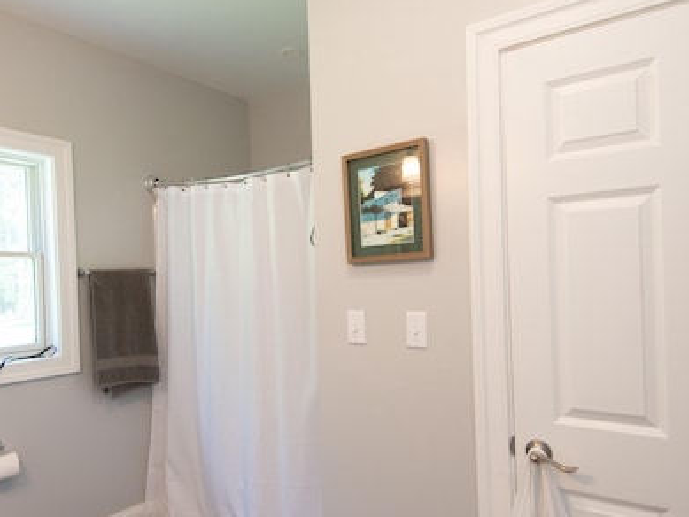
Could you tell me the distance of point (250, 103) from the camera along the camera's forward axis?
3405mm

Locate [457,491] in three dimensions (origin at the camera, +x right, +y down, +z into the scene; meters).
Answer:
(0.32, 0.67, 1.41)

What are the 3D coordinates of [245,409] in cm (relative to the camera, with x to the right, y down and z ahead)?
(-50, 75, 234)

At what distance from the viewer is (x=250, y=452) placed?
2.31 meters

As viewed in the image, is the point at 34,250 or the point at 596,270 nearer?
the point at 596,270

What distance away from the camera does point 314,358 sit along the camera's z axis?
2.19m

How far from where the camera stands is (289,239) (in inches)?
89.1

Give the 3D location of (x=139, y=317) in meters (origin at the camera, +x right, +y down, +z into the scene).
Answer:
(-1.10, 0.32, 2.51)

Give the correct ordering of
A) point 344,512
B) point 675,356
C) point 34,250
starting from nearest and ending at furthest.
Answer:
point 675,356 → point 344,512 → point 34,250

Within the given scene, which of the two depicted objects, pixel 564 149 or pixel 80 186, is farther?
pixel 80 186

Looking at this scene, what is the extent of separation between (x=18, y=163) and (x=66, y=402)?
3.86 feet

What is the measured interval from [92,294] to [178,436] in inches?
34.9

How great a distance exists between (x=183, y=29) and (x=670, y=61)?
2.03 metres

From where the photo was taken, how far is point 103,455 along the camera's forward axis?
7.77 ft

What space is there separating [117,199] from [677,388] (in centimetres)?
246

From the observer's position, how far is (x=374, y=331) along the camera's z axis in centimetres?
157

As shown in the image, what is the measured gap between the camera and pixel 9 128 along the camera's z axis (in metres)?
2.10

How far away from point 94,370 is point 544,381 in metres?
2.08

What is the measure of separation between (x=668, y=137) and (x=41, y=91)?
2.44 m

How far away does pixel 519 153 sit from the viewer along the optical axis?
1362mm

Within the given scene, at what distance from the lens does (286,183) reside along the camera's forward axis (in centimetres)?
228

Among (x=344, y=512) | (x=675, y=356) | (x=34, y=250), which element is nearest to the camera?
(x=675, y=356)

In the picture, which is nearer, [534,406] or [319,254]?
[534,406]
